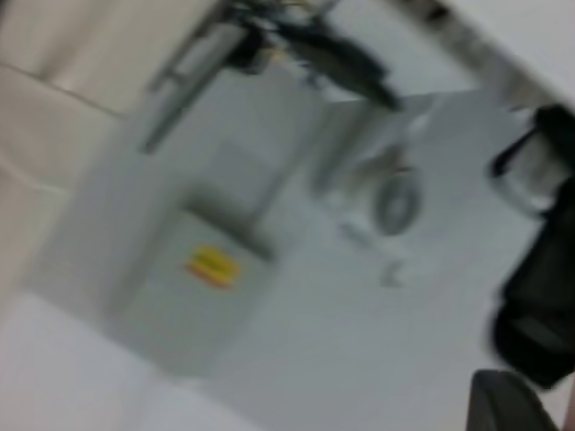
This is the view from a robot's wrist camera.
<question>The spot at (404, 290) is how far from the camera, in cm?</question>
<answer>348.9cm</answer>
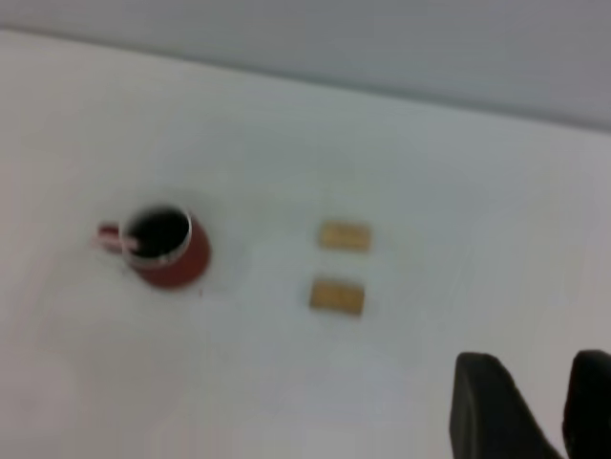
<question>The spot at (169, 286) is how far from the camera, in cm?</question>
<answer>68.9cm</answer>
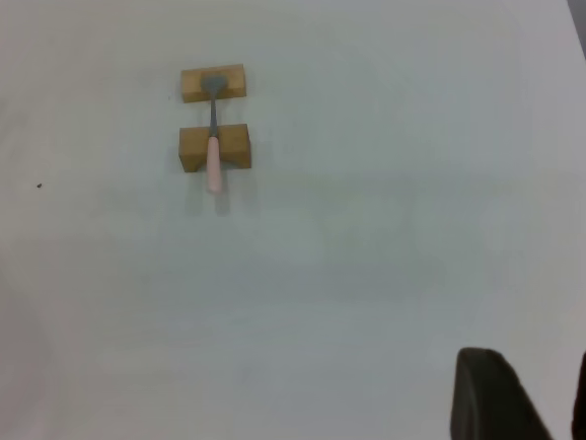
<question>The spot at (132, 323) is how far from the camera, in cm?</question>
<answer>50.3cm</answer>
